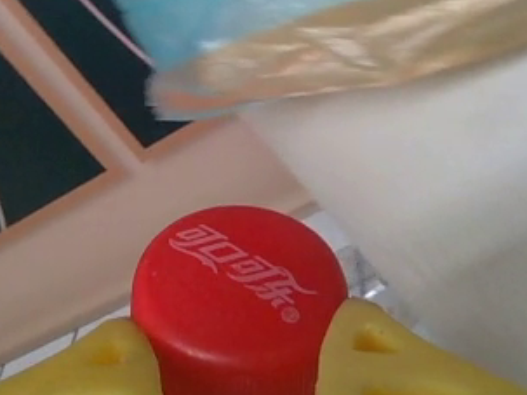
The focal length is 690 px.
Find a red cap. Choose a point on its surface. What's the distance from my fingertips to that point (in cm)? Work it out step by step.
Where the fingertips would meet: pixel (235, 360), depth ≈ 9.3 cm
Red cap: pixel (239, 286), depth ≈ 8.8 cm
Forward = object depth − fingertip depth = 8.8 − 9.3 = -0.5 cm
Right of the fingertips ≈ 0.0 cm
Down from the fingertips ≈ -1.1 cm
Straight-line distance = √(forward² + right² + down²) = √((-0.5)² + 0.0² + (-1.1)²) = 1.2 cm
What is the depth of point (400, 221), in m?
0.211
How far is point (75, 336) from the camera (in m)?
0.664
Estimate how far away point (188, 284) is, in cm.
8.9
